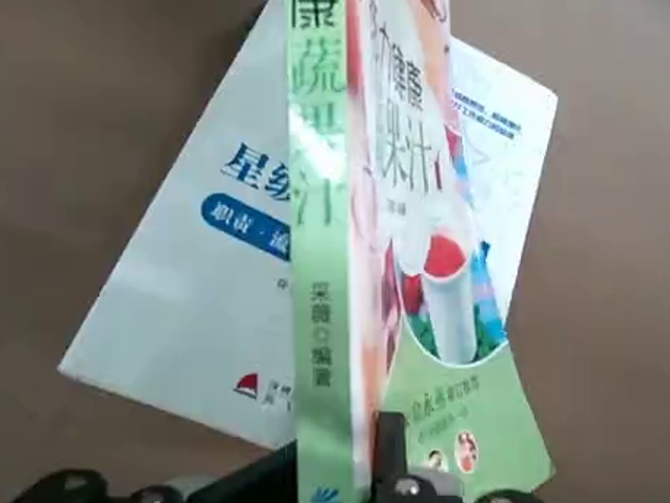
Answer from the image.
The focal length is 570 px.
Prompt: Any idea how far point (536,206) is from the white book at (183,274)? Answer in inches.
Response: About 9.2 in apart.

Prompt: Work out how far the white book at (183,274) is from the camera's viewpoint. Answer in inches.
Response: 9.3 in or so.

Prompt: Which is the far one, point (340,391) or point (536,206)?
Response: Point (536,206) is the farther one.

Prompt: Depth to point (521,332), please. Answer in inches.
Response: Around 12.9 in.

Prompt: What's the z-distance of point (34,122) from the camera? Answer in inches.
Response: Somewhere near 11.1 in.

Prompt: Estimate depth: point (126,424). Answer in inches.
Response: Its depth is about 9.8 in.

Prompt: dist point (126,424) to point (340,391)? Answer in inches.
Response: 6.6 in

Prompt: the depth at point (218,171)? Answer in inches.
Response: It's roughly 10.1 in from the lens.

